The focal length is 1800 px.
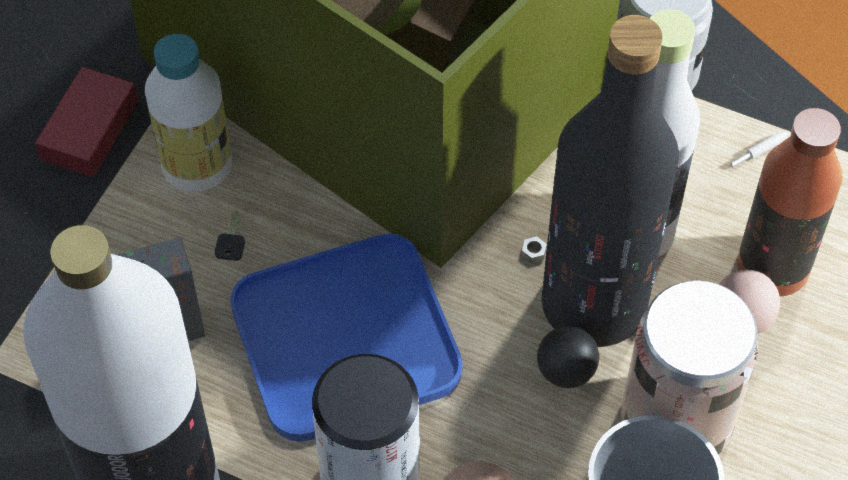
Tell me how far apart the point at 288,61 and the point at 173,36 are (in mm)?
82

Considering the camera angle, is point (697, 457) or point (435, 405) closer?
point (697, 457)

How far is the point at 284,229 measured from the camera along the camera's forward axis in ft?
4.316

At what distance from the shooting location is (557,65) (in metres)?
1.255

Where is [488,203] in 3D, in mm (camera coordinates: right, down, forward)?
(47, -26, 1301)

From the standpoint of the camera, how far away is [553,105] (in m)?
1.295

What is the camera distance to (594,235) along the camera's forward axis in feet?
3.750

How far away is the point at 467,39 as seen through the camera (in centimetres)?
140.5

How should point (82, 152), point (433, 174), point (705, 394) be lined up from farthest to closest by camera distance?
point (82, 152), point (433, 174), point (705, 394)

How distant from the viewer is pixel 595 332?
4.086 ft

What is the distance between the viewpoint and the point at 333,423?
1096 mm

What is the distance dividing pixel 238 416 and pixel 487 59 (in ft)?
0.994

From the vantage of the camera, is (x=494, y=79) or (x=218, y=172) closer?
(x=494, y=79)

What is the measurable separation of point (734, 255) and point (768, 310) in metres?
0.078

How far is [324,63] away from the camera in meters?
1.199

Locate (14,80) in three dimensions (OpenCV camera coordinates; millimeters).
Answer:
(-316, -123, 1389)

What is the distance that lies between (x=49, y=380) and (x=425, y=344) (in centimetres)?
34.2

